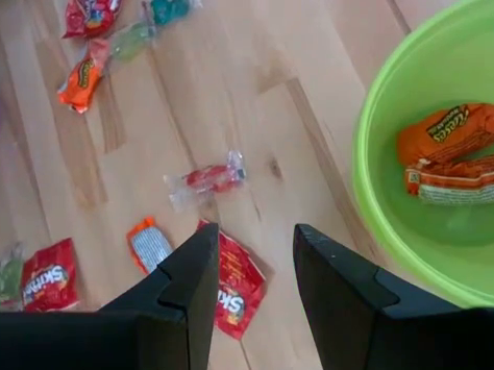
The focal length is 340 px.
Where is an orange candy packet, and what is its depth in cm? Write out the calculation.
Location: (78, 89)
Opposite edges: (70, 105), (107, 42)
Span in the image = √((107 − 70)² + (105 − 42)²) = 73 px
Real span ≈ 7.7 cm
Depth = focal length × real span ÷ span in the image = 340 × 7.7 ÷ 73 = 35.9 cm
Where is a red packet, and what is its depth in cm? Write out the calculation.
Location: (240, 275)
Opposite edges: (237, 339), (242, 247)
Span in the image = √((242 − 237)² + (339 − 247)²) = 92 px
Real span ≈ 7.9 cm
Depth = focal length × real span ÷ span in the image = 340 × 7.9 ÷ 92 = 29.2 cm
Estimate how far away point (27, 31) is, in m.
0.408
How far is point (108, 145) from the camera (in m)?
0.354
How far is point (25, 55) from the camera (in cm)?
40.6
